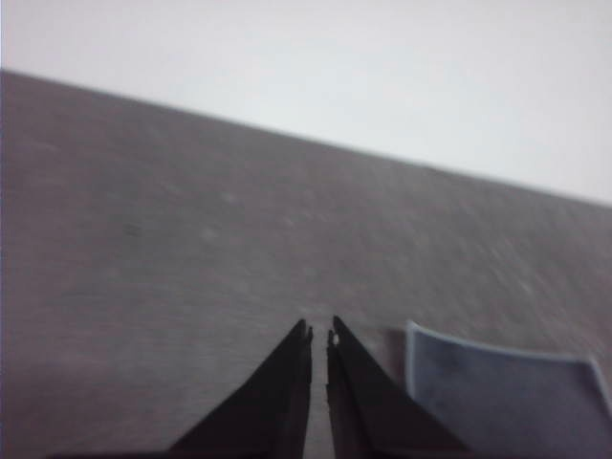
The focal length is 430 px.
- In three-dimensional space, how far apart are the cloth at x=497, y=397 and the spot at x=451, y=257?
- roughly 20.9 centimetres
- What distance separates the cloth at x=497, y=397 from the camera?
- roughly 44.3 centimetres
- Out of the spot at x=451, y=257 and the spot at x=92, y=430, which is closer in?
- the spot at x=92, y=430
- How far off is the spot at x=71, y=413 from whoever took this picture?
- roughly 31.4 centimetres
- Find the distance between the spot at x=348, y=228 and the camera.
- roughly 58.2 centimetres
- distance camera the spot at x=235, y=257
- roughly 47.8 centimetres
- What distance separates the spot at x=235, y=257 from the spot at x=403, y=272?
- roughly 21.2 centimetres
